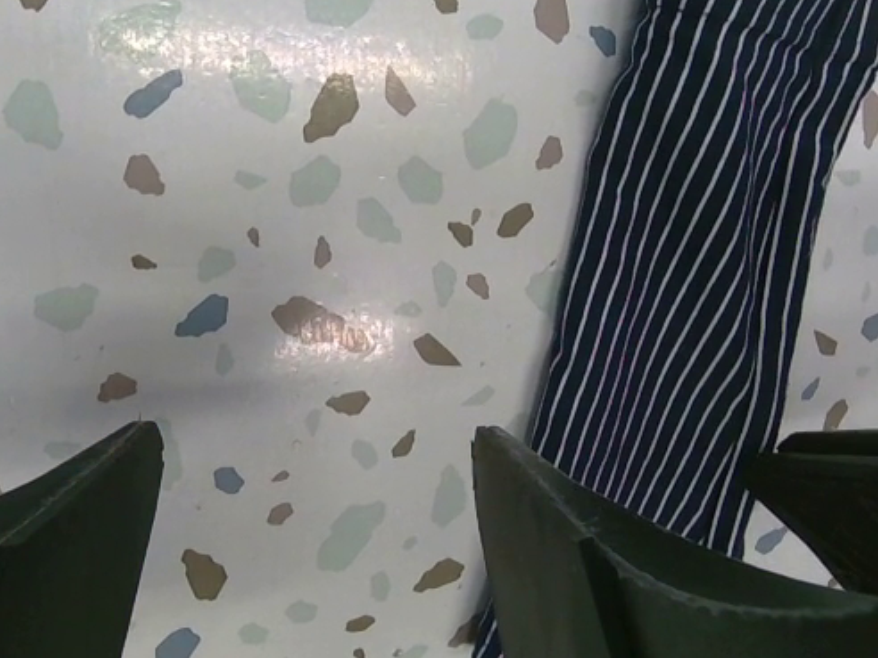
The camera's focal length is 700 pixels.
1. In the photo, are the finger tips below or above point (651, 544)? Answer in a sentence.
The finger tips appear above point (651, 544) in the photo.
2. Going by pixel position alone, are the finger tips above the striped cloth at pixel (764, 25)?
No.
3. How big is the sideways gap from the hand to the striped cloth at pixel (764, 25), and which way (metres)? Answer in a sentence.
I need to move sideways to line up with the striped cloth at pixel (764, 25), and the move is 0.136 metres right.
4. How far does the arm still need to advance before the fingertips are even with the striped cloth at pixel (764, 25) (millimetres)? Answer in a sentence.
The remaining forward travel before the fingers are even with the striped cloth at pixel (764, 25) is 129 millimetres.
